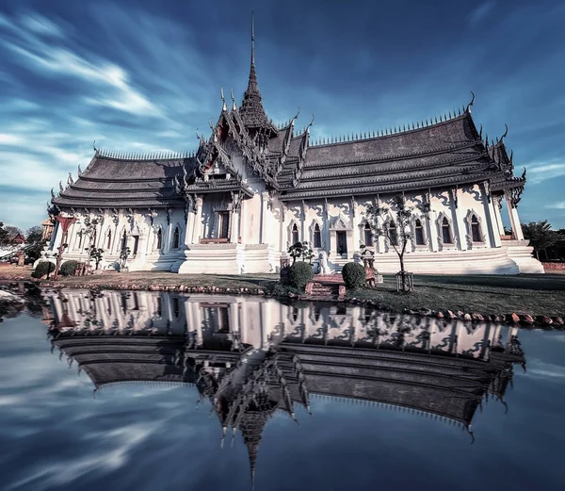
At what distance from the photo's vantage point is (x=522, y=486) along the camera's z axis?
196cm

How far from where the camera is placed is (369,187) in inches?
899

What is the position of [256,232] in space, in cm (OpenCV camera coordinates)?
(-203, -103, 2295)

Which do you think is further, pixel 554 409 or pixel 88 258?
pixel 88 258

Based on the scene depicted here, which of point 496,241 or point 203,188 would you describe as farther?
point 203,188

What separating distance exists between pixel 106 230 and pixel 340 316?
90.8 ft

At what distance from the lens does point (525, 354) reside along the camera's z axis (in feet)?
16.5

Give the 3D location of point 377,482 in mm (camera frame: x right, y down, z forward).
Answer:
(638, 1601, 1975)

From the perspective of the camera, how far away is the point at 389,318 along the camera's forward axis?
835 cm

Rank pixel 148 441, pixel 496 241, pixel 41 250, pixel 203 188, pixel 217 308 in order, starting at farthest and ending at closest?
pixel 41 250 → pixel 203 188 → pixel 496 241 → pixel 217 308 → pixel 148 441

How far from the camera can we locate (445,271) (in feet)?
65.3

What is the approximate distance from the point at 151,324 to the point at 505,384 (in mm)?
6875

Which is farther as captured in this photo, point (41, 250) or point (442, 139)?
point (41, 250)

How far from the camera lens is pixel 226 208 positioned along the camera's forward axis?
23766 millimetres

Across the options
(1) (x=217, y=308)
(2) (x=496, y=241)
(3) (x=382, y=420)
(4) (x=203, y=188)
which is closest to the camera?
(3) (x=382, y=420)

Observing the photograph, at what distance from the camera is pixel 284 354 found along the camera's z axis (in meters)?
4.83

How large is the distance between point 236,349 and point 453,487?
12.4 feet

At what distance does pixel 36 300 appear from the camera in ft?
36.3

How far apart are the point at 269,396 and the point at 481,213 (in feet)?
73.2

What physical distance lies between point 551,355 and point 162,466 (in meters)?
6.12

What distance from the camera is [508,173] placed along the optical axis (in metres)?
20.6

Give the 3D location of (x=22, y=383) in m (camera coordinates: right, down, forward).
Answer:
(-3.17, 1.68, 3.57)

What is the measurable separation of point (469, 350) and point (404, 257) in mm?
16866
